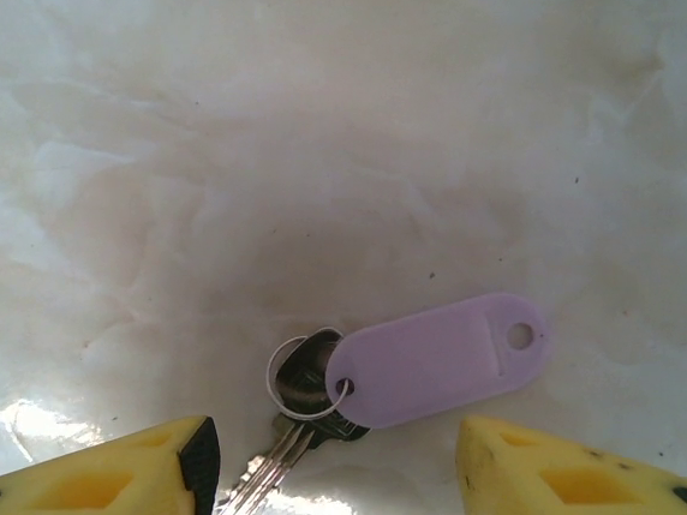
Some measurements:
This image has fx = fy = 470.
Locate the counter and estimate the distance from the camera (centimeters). <310, 112>, 10.2 cm
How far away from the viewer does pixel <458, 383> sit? 10.5 cm
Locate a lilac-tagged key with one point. <292, 418>
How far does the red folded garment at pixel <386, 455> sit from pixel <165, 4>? not in view
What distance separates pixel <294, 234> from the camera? 10.3 cm
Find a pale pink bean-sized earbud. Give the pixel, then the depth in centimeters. not visible
